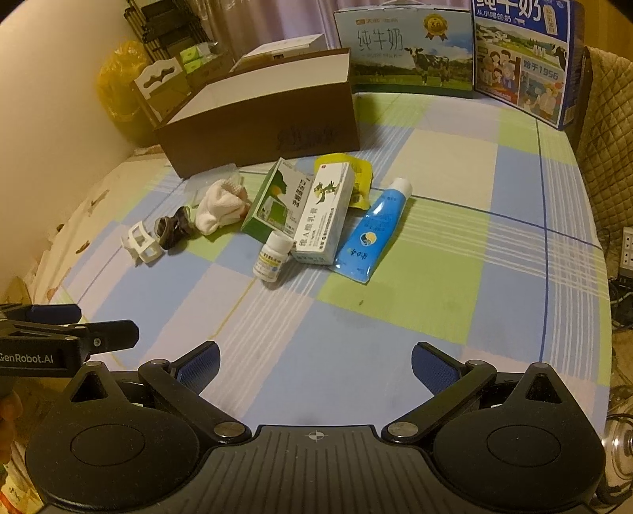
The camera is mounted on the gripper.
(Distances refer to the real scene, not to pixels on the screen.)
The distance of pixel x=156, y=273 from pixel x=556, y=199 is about 55.5cm.
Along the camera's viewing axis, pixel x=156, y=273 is 36.4cm out.
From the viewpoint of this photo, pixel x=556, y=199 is 29.1cm away.
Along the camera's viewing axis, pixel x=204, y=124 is 40.3cm out.
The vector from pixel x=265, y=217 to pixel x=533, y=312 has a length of 28.5cm.
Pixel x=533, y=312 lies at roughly 22.4cm from the camera.
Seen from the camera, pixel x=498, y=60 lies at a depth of 39.1cm.
